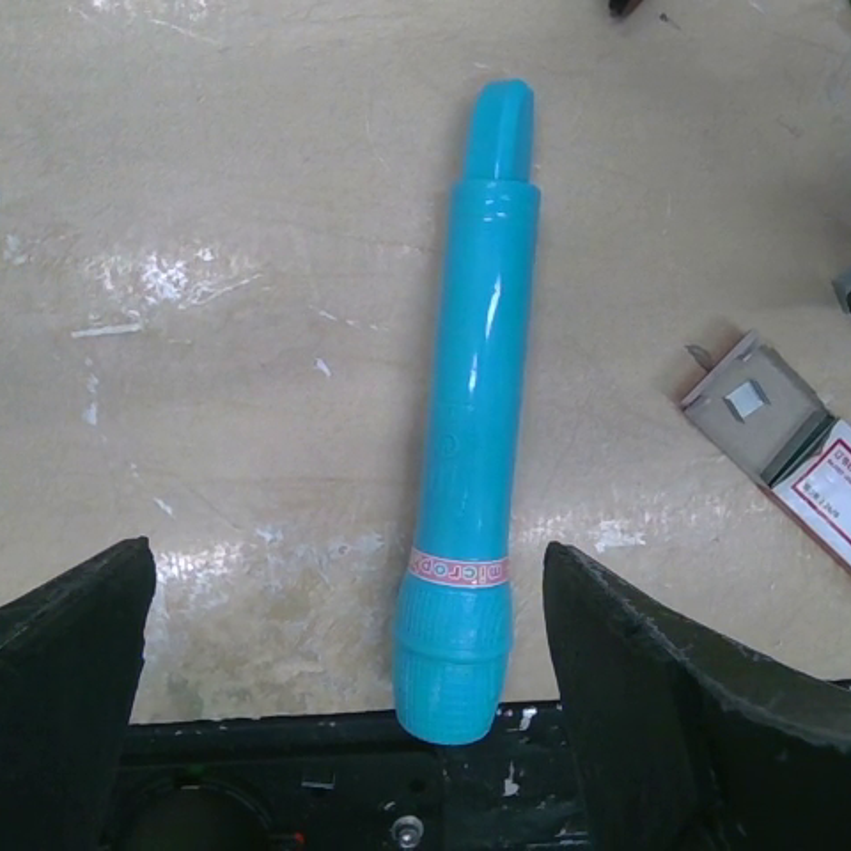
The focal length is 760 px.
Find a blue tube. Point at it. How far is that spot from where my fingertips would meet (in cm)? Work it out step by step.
Where the fingertips would meet: pixel (348, 557), depth: about 14.8 cm
Blue tube: pixel (452, 621), depth: about 26.6 cm
Forward = object depth - fingertip depth = 26.6 - 14.8 = 11.8 cm
Right of the fingertips: about 3.0 cm
Down from the fingertips: about 4.2 cm
Total distance = sqrt(forward^2 + right^2 + down^2) = sqrt(11.8^2 + 3.0^2 + 4.2^2) = 12.9 cm
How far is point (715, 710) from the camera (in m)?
0.074
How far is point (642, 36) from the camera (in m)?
0.277
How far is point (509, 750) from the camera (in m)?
0.318
